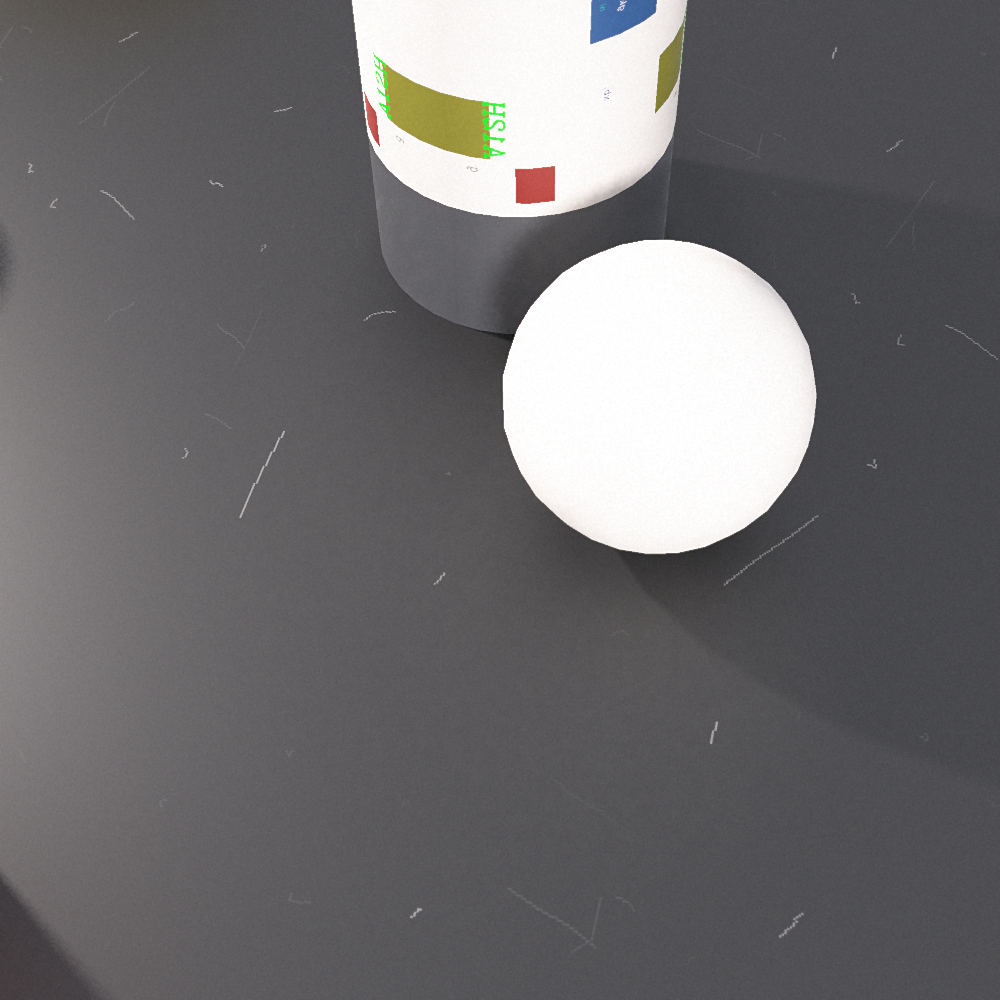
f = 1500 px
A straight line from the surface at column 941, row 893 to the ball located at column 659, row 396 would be 111 mm long.
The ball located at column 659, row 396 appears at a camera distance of 289 mm.
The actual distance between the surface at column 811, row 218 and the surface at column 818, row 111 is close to 44 mm.
